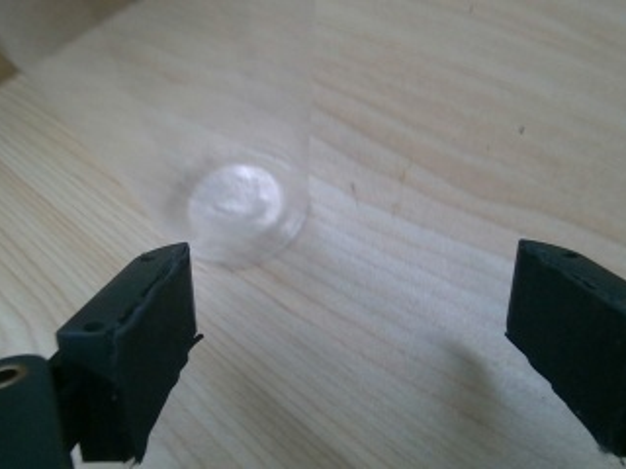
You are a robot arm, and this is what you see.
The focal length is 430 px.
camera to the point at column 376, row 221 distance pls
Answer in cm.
Somewhere near 13.8 cm.
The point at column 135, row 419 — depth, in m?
Close to 0.064 m.
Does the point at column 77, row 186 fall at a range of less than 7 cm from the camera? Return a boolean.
False
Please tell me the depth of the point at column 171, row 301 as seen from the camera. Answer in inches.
Somewhere near 3.1 in.
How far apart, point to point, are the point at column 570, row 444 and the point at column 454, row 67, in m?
The distance is about 0.142 m.
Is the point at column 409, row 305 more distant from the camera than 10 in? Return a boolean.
False
